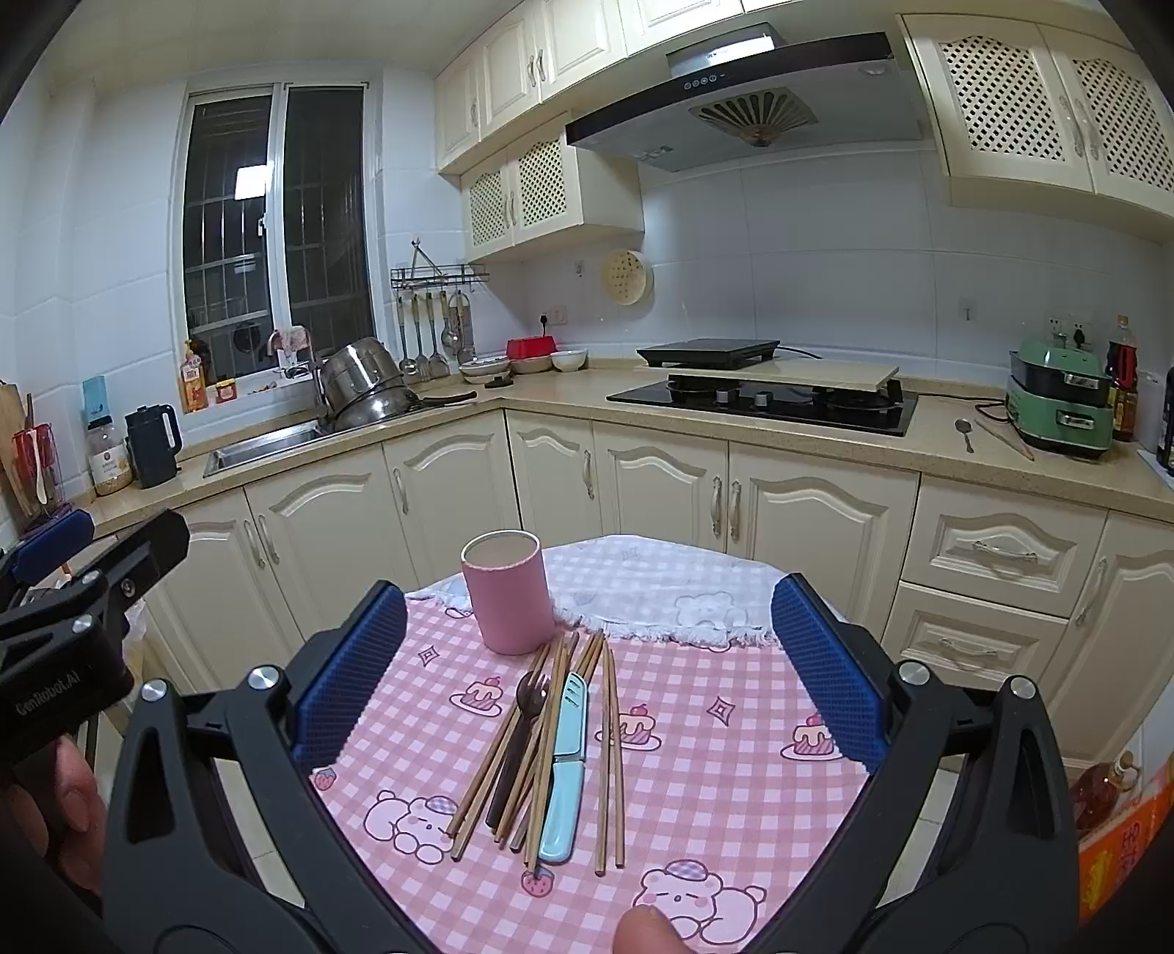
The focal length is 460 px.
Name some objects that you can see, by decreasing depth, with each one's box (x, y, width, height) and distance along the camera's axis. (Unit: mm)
1. red container: [506, 335, 52, 25], 1947 mm
2. stainless steel pot: [320, 338, 83, 77], 1372 mm
3. stainless steel pot: [334, 385, 142, 47], 1362 mm
4. black induction cooker: [637, 338, 143, 32], 1028 mm
5. black range hood: [566, 32, 357, 140], 987 mm
6. black gas stove: [608, 371, 309, 65], 866 mm
7. pink cup: [461, 530, 94, 125], 406 mm
8. light blue knife: [539, 673, 49, 191], 329 mm
9. wooden chopstick: [451, 707, 70, 155], 266 mm
10. wooden chopstick: [525, 638, 43, 233], 258 mm

